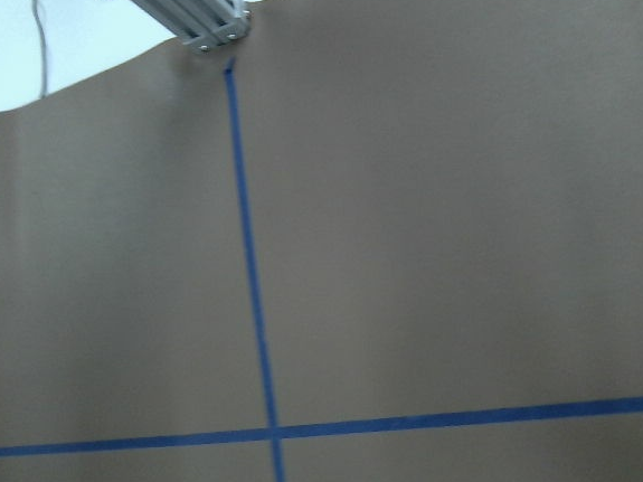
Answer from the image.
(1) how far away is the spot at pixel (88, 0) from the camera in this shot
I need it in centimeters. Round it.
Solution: Estimated at 77 centimeters.
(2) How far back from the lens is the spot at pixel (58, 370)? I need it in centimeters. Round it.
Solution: Close to 55 centimeters.
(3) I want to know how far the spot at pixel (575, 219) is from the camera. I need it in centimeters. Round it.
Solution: Estimated at 37 centimeters.
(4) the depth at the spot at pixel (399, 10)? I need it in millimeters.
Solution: 450 millimeters or so.
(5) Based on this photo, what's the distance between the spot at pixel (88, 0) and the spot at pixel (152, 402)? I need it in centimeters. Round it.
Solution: Around 61 centimeters, point to point.
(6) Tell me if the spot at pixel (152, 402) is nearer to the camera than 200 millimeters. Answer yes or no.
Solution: no
